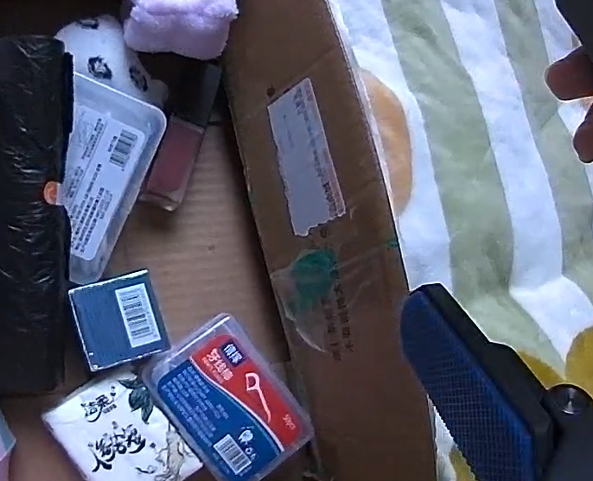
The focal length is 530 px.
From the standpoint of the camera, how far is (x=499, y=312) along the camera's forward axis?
0.385 metres

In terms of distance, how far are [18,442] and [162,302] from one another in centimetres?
10.2

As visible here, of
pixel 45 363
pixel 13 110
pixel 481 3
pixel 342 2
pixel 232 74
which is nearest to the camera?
pixel 13 110

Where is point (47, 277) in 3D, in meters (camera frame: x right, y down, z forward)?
(-0.099, 0.018, 0.199)

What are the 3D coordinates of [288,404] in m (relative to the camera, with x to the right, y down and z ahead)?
(-0.001, 0.080, 0.252)

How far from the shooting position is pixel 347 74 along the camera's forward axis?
0.223 meters

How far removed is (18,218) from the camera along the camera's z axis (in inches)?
7.38

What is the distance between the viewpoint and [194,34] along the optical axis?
23.7 centimetres

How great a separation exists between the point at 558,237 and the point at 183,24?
1.205ft

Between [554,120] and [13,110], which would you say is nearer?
[13,110]

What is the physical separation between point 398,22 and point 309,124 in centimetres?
20.8

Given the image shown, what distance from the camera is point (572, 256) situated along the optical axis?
0.444m

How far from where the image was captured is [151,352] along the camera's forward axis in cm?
22.4

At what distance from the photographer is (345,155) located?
0.227 m

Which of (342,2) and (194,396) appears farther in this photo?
(342,2)

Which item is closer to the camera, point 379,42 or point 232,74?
point 232,74

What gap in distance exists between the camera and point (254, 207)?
27.6 centimetres

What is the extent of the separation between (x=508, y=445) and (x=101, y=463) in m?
0.186

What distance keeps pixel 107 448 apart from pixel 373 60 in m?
0.312

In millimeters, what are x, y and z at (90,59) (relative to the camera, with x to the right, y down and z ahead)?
(-99, -87, 232)

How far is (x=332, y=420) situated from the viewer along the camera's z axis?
0.250m

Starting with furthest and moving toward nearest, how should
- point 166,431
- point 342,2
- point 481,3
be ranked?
point 481,3 → point 342,2 → point 166,431

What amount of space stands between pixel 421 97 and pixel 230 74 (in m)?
0.169
